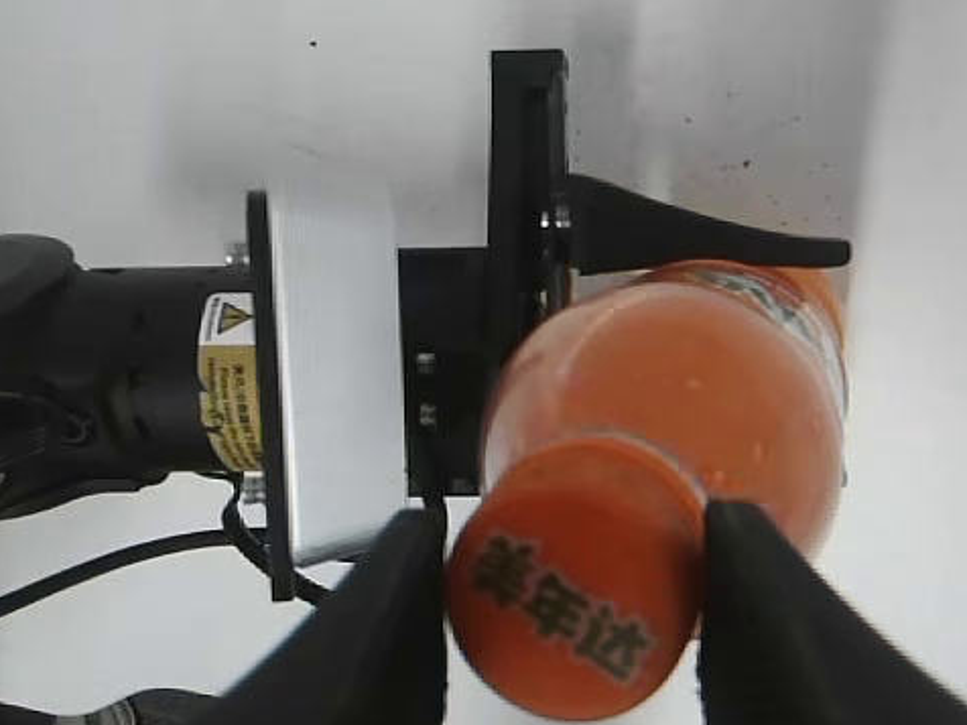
Please say if the label near column 226, row 336 is on the left or right of the tool.
left
What's the horizontal offset of the bottle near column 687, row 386 from the tool tip in this view in inches?
right by 0.6
How deep is the bottle relative to the fingertips, in the gripper's pointing direction in inches? Leave out the unit.
0.9
State the up/down offset of the bottle from the gripper's pointing line in the gripper's own frame. (Unit: inches)
up by 0.6
Camera-to-label near column 226, row 336 range in inches? Leave out the unit.
9.0
